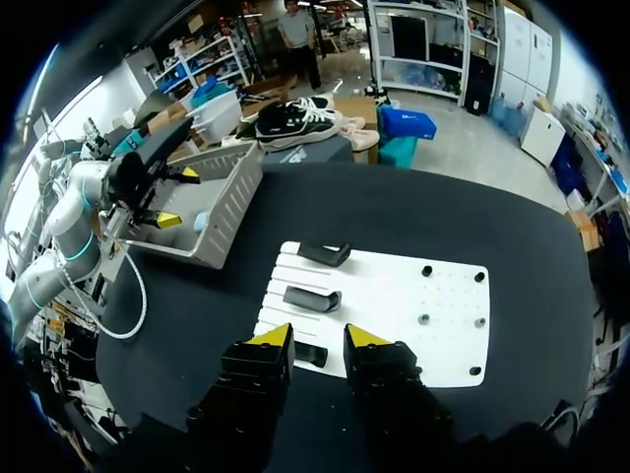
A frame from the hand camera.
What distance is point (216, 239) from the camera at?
It's about 28.4 cm away.
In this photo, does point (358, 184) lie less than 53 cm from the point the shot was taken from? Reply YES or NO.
YES.
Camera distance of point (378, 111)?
Estimated at 109.8 cm.
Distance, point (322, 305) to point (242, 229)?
Around 20.6 cm, point to point.
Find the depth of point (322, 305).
Around 21.8 cm.
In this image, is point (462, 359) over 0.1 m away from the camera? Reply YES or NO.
YES.
